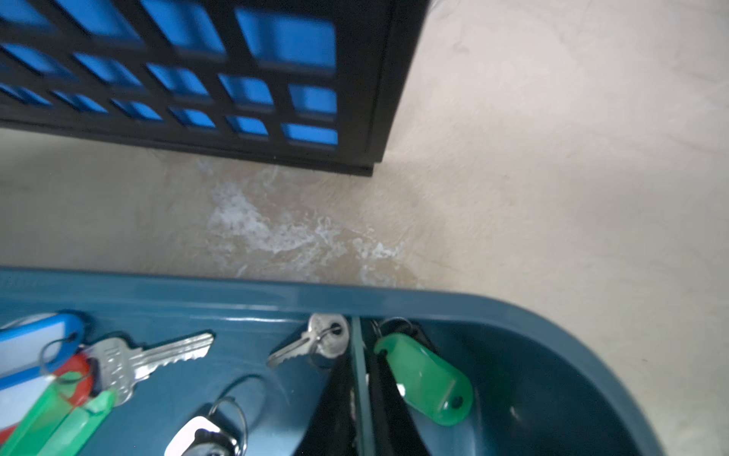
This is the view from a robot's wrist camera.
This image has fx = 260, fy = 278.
How far is it from the green tag seen at <423, 379> over to the spot at <530, 265>? [cm] Answer in a sentence.
From the green tag seen at <423, 379> to the spot at <530, 265> it is 7.6 cm.
From where this photo was taken, how far away is the green tag seen at <423, 379>? [cm] Answer in a sentence.
The estimated depth of the green tag seen at <423, 379> from the camera is 10.9 cm.
Checking: how far is the spot at <203, 110> from my camera right now? [cm] Answer in a sentence.
The spot at <203, 110> appears at a camera distance of 9.4 cm.
